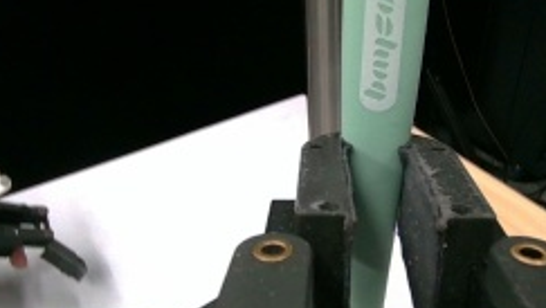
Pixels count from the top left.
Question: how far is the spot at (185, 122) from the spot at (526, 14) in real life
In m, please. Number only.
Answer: 0.972

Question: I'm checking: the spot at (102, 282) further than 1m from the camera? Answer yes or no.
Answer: no

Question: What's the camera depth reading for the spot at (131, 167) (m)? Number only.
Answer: 0.620

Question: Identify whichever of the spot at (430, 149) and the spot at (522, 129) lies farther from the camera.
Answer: spot at (522, 129)

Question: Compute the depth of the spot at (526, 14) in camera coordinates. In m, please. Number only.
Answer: 1.235

